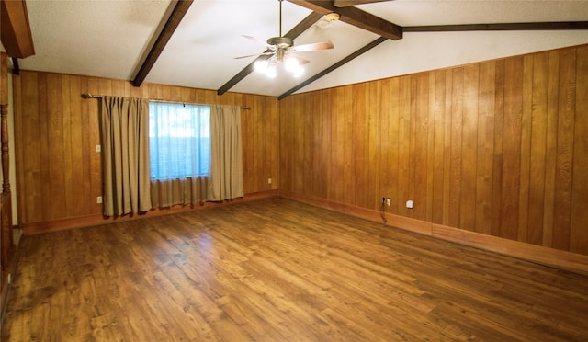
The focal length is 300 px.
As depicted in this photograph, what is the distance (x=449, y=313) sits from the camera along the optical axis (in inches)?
92.1

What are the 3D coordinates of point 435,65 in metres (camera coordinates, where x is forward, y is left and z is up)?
(4.07, -1.92, 1.43)

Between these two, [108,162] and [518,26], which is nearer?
[518,26]

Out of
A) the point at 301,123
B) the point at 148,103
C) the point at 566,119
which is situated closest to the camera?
the point at 566,119

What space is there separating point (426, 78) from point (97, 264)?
469 cm

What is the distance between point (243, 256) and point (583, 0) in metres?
4.07

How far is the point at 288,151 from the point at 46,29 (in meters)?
4.41

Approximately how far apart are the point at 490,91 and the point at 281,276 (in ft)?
10.6

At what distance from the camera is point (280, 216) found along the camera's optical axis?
17.3 ft

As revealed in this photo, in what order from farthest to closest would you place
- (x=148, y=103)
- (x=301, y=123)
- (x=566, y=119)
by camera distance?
(x=301, y=123) → (x=148, y=103) → (x=566, y=119)

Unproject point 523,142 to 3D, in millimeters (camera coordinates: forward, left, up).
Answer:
(3389, -2596, 317)

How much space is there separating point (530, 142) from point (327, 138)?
312 cm

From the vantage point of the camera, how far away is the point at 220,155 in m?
5.89

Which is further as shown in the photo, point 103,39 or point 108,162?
point 108,162

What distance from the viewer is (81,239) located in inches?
159

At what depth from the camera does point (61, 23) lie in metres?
3.19

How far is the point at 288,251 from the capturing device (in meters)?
3.63

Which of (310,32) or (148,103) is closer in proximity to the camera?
(310,32)

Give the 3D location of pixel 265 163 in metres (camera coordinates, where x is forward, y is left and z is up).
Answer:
(6.68, 0.65, 0.17)

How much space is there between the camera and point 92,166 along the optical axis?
4.63m

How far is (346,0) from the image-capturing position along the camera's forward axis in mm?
2973

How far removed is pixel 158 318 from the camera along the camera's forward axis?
2281 millimetres

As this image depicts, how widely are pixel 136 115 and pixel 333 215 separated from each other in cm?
371
